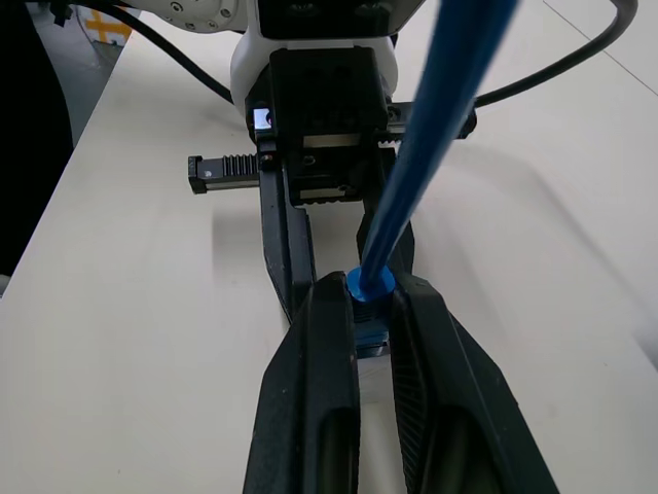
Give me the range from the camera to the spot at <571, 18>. Roughly 13.1 inches.
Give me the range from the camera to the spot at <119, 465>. Roughly 4.9 inches.
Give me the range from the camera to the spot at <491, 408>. Roughly 2.4 inches.
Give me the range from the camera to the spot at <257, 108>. Roughly 5.5 inches.
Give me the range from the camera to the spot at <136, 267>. Roughly 6.6 inches.
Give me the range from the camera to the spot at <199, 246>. Roughly 6.9 inches.
